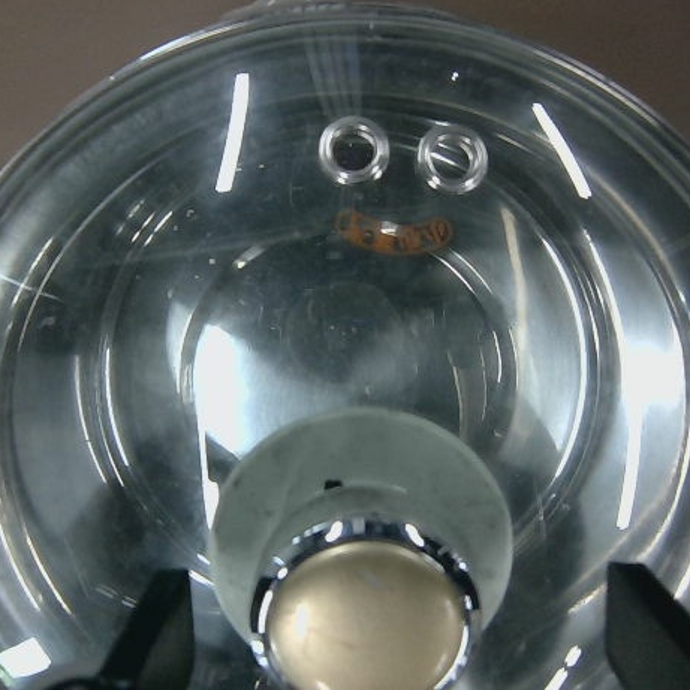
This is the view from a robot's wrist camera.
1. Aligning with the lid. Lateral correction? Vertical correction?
23 mm left; 90 mm up
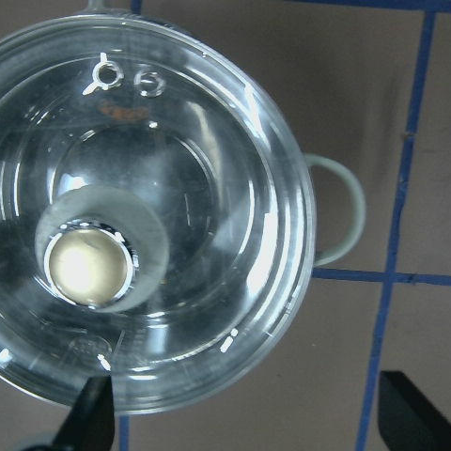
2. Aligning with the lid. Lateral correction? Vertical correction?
63 mm left; 66 mm up
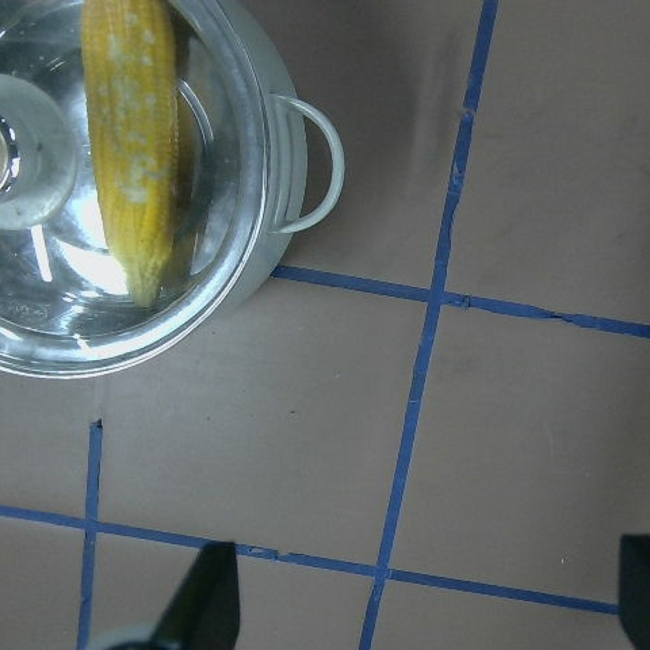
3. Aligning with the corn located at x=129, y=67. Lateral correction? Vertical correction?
151 mm left; 179 mm up
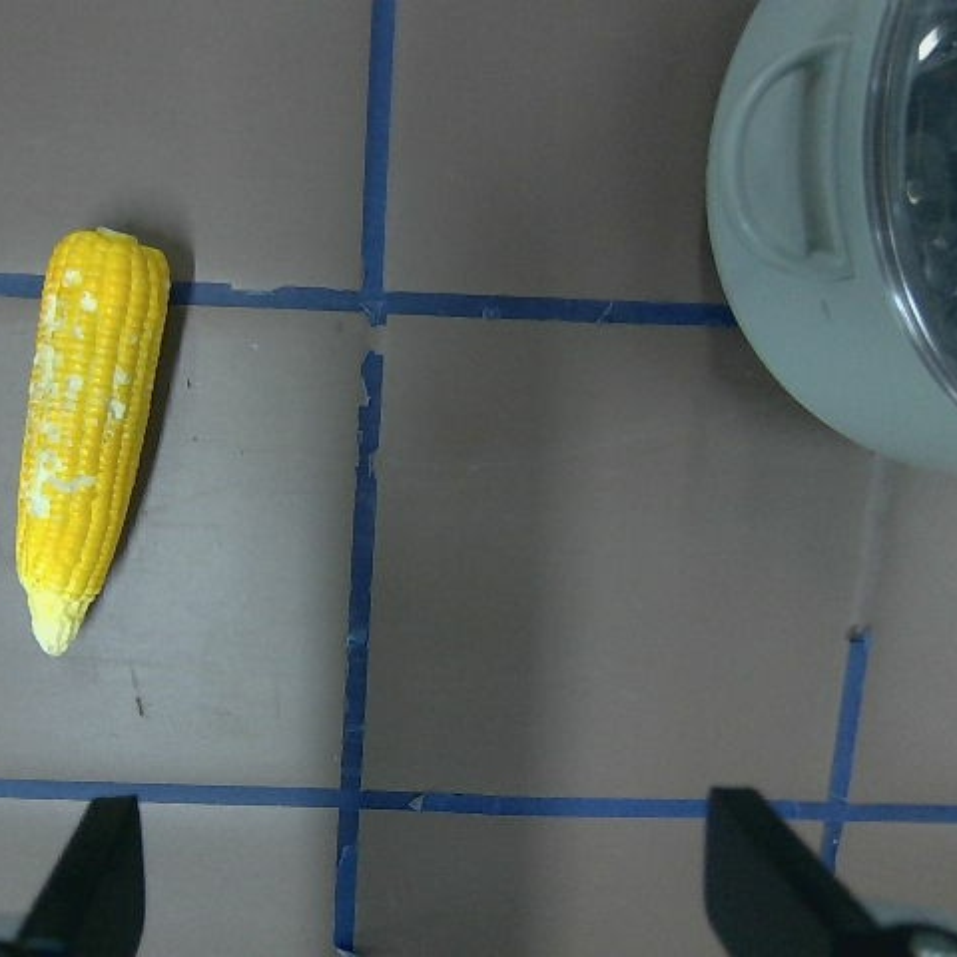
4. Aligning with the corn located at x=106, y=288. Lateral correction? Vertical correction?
106 mm left; 109 mm up
